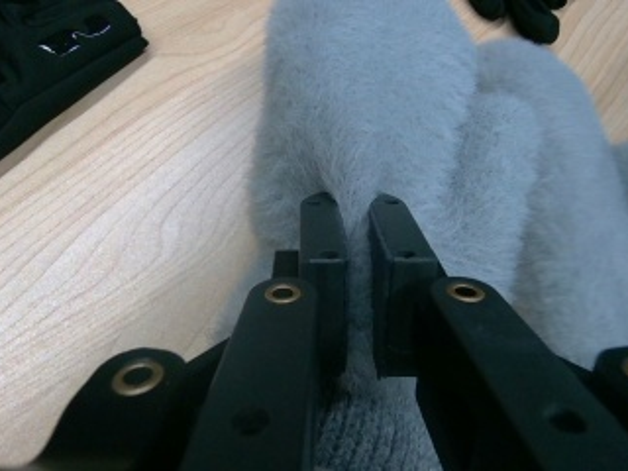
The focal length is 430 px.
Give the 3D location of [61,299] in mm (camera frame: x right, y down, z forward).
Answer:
(-94, 24, 159)

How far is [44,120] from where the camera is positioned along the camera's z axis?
0.594 ft

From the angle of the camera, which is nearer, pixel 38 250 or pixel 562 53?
pixel 38 250

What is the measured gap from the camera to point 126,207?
0.18 meters

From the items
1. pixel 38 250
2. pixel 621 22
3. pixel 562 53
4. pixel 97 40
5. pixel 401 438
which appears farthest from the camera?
pixel 621 22

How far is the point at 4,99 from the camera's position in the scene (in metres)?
0.17

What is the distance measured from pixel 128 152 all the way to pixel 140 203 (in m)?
0.03

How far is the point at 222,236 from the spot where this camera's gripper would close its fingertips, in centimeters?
8.5

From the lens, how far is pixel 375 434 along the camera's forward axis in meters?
0.10

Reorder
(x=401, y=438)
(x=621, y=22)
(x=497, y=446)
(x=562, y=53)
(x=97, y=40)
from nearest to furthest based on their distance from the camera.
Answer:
(x=497, y=446) < (x=401, y=438) < (x=97, y=40) < (x=562, y=53) < (x=621, y=22)

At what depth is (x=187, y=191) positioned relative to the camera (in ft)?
0.61

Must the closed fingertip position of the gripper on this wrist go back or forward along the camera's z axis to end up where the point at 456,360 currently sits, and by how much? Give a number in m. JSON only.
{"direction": "back", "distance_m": 0.047}

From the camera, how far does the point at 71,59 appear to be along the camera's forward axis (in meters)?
0.19

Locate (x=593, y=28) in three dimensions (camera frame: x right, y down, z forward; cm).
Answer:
(19.6, -14.5, 29.3)

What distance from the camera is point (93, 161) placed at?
0.18m

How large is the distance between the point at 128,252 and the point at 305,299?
120 millimetres

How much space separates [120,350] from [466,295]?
130 millimetres

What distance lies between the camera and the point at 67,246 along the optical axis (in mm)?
167

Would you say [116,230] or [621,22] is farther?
[621,22]

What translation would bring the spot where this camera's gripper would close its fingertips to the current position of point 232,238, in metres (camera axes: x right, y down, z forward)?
(-0.046, -0.001, 0.069)

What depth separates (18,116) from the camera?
0.17 meters

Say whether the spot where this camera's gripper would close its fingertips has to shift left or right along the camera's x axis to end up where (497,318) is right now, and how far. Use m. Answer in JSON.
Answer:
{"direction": "right", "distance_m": 0.018}

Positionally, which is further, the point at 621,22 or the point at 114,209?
the point at 621,22

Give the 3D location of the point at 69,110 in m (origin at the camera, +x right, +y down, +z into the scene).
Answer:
(-0.108, -0.055, 0.189)

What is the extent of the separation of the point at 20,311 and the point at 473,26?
0.937 feet

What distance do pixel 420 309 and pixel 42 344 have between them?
139 mm

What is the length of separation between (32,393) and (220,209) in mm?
95
